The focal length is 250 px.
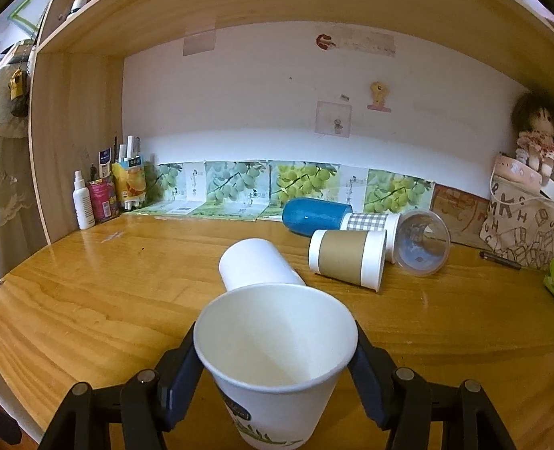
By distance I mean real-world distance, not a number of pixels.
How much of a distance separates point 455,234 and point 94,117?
901 mm

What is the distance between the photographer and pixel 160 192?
0.609 meters

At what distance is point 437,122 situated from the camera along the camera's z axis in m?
0.417

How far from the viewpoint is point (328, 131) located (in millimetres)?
482

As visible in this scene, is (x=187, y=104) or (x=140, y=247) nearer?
(x=140, y=247)

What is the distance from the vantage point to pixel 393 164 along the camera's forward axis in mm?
473

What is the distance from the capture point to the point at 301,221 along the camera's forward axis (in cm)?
38.4

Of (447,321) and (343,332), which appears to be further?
(447,321)

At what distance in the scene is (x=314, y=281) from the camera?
11.10 inches

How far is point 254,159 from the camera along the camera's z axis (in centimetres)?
53.4

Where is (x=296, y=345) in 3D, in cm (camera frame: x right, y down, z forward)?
(1.0, 6.1, 11.5)

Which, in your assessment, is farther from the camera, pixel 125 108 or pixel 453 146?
pixel 125 108

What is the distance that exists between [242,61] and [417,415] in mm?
599

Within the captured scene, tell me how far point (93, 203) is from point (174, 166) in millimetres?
222

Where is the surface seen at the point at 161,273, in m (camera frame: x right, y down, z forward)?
(-0.147, 0.059, 0.287)

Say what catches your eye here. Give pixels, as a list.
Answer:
- panda cup (275, 362)

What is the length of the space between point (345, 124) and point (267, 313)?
458mm

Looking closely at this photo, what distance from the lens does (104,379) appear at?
13.4 centimetres
